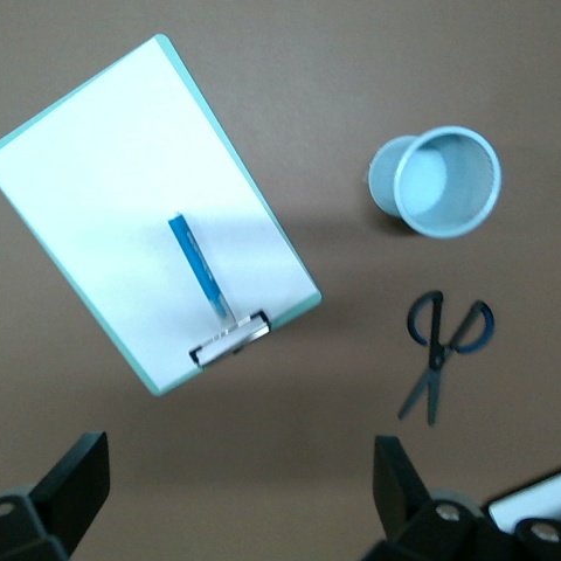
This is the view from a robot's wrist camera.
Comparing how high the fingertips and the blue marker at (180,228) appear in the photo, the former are lower.
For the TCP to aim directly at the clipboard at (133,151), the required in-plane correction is 127 millimeters to the left and 156 millimeters up.
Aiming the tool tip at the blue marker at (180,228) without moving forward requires 82 millimeters to the left and 80 millimeters up.
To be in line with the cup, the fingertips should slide 177 millimeters to the right.
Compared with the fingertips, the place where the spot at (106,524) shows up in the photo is lower.
